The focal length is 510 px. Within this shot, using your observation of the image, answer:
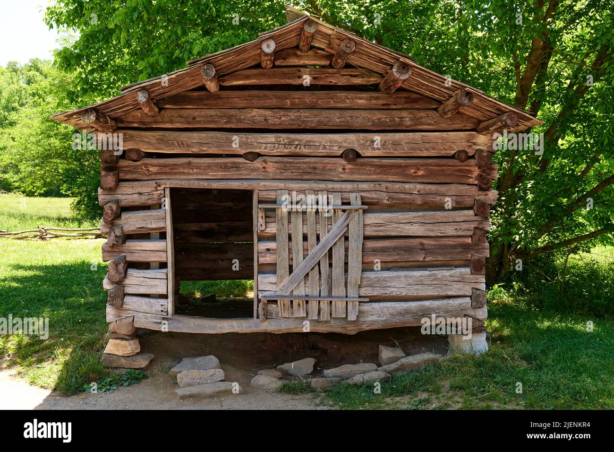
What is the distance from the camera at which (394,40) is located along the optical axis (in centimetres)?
1166

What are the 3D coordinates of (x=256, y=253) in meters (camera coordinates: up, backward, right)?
(-0.39, -7.23, -0.71)

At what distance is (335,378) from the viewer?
7156 millimetres

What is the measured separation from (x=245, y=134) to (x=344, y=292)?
2640 millimetres

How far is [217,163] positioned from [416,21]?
764 centimetres

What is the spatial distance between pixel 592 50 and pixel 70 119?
31.0 feet

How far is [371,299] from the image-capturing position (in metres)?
7.45

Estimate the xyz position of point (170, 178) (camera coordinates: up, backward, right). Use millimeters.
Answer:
(668, -7238, -1945)

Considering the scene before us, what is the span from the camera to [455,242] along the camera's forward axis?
7520 mm

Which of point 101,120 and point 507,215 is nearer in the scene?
point 101,120

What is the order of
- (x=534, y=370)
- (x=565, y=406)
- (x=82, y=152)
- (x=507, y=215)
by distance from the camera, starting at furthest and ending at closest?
(x=82, y=152), (x=507, y=215), (x=534, y=370), (x=565, y=406)

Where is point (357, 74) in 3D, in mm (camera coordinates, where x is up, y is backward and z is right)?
(2156, -7250, 716)

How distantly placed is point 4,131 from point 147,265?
3061cm

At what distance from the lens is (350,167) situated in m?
7.31

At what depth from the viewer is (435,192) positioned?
293 inches

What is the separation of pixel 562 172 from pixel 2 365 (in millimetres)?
10568

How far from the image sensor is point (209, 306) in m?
10.8

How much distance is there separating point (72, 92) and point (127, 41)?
1917 mm

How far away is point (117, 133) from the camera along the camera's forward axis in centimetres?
714

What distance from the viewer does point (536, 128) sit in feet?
38.8

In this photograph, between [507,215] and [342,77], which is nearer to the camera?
[342,77]

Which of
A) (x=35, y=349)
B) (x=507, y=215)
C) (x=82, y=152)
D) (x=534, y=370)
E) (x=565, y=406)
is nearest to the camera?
(x=565, y=406)

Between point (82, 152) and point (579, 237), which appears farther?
point (82, 152)
